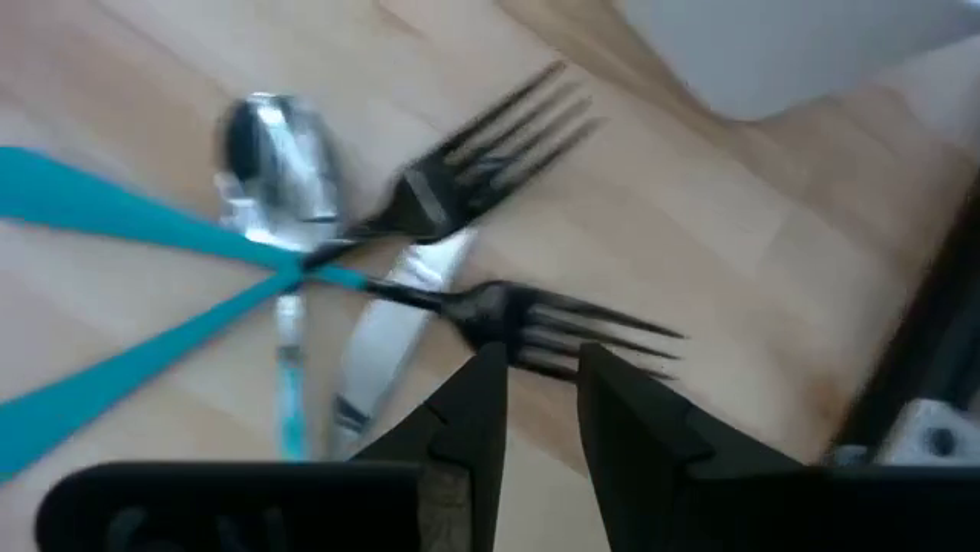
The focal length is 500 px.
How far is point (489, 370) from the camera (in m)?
0.088
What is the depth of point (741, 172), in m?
0.168
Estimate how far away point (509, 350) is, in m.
0.155
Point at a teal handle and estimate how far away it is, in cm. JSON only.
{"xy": [46, 414], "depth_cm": 13.7}
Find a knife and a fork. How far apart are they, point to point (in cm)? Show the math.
Knife: pixel (392, 322), depth: about 15.1 cm
Fork: pixel (478, 167), depth: about 15.6 cm
Difference in the image plane: about 5.5 cm
Depth difference = 15.6 - 15.1 = 0.5 cm
Total distance = sqrt(difference in the image plane^2 + depth difference^2) = sqrt(5.5^2 + 0.5^2) = 5.5 cm
